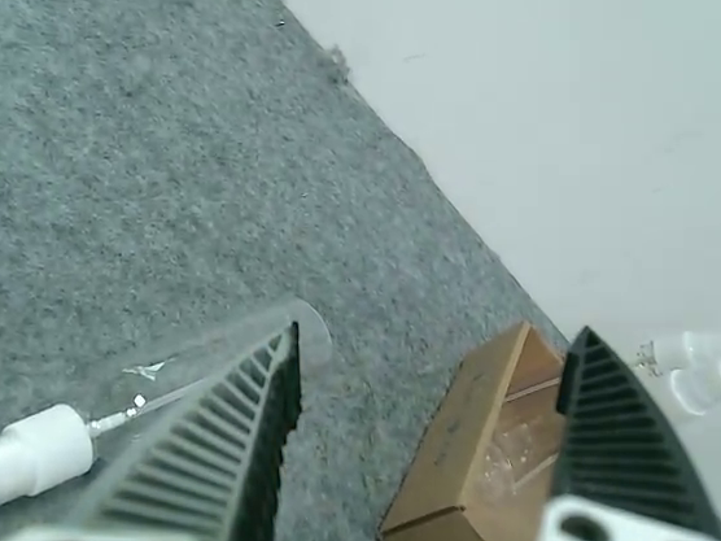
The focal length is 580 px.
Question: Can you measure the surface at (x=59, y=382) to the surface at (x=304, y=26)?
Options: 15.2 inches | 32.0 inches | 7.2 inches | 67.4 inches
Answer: 15.2 inches

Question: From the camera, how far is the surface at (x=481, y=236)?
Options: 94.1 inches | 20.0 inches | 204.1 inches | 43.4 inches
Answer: 20.0 inches

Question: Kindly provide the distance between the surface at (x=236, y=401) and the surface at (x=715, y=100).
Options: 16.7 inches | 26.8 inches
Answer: 16.7 inches

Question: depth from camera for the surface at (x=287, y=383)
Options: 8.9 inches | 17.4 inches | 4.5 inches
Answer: 4.5 inches

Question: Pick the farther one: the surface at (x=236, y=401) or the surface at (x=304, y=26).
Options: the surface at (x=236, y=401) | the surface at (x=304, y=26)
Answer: the surface at (x=304, y=26)

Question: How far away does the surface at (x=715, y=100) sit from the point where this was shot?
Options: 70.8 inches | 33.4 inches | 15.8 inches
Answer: 15.8 inches

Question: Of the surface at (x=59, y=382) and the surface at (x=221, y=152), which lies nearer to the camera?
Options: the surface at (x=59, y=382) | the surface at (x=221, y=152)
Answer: the surface at (x=59, y=382)

